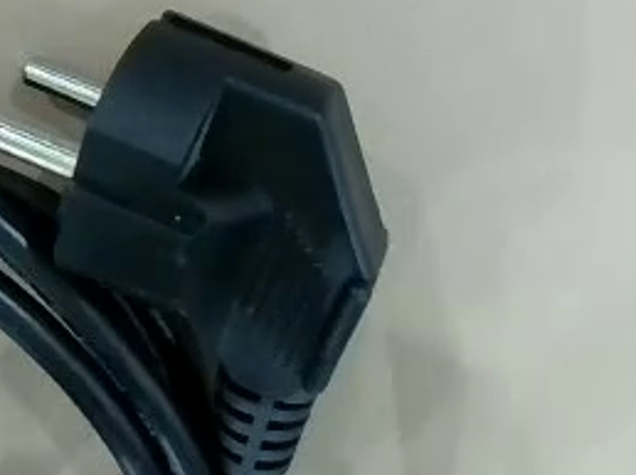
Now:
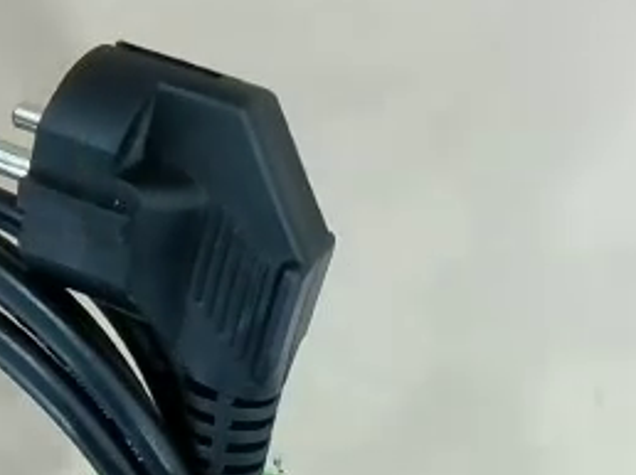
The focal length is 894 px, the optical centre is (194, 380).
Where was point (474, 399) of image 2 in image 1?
out of view
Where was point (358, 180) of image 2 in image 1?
[497, 399]
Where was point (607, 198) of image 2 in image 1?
out of view
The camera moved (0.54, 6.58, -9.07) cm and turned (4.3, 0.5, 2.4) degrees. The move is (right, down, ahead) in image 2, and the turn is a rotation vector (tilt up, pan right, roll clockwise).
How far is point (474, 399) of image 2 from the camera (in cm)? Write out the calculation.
In image 1: out of view, so can't triangulate
Depth ≈ 26.1 cm
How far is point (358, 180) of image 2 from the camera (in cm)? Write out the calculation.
In image 1: (497, 399)
Lens distortion: too large to triangulate
Depth ≈ 23.4 cm
